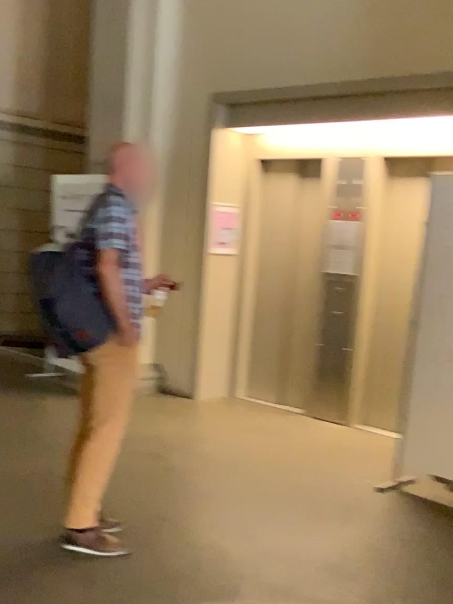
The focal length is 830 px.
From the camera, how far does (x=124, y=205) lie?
12.4 feet

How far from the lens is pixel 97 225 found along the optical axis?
367 cm

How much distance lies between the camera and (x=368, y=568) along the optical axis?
3.80 meters

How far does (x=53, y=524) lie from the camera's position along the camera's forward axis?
407cm

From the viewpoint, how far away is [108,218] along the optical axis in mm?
3695

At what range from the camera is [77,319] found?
3591mm

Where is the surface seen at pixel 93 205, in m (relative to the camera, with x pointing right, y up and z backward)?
(-0.59, 0.42, -3.73)

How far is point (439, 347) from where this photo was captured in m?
4.96

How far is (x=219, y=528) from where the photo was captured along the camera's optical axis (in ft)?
13.8

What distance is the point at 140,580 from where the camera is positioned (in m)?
3.49
